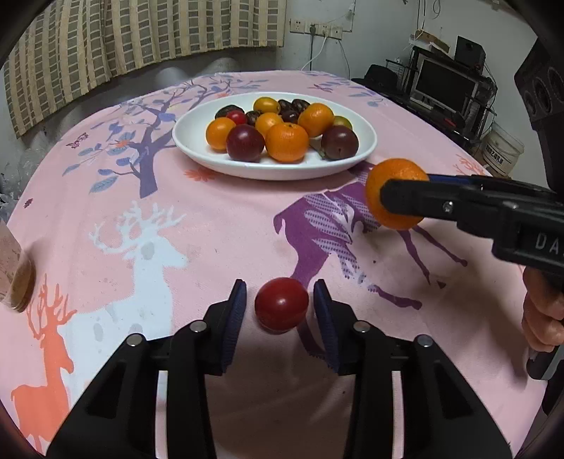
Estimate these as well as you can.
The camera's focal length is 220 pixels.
I want to know how far pixel (x=168, y=278) is from pixel (x=268, y=309). A string stretched from pixel (x=168, y=278) to pixel (x=268, y=309) would measure 7.9cm.
Can you tell me whether pixel (x=423, y=192) or pixel (x=238, y=69) is closer to the camera? Weighing pixel (x=423, y=192) against pixel (x=238, y=69) for camera distance, the nearer is pixel (x=423, y=192).
Tell me the distance from the camera to pixel (x=268, y=309). The estimated depth of pixel (x=268, y=309) from the camera is 10.9cm.
Depth estimate for pixel (x=387, y=82), please. In camera coordinates, pixel (x=387, y=82) has a depth of 89.7cm.
How much distance separates the camera from pixel (x=168, y=278)? Pixel (x=168, y=278) lies at roughly 13.8cm from the camera.
Compute the depth of pixel (x=422, y=120) in camera coordinates. The photo places pixel (x=422, y=120) at a depth of 36.7cm.
What's the length of the vector from pixel (x=238, y=69) to pixel (x=149, y=160)? The distance of pixel (x=238, y=69) from pixel (x=149, y=160) is about 94.1cm.
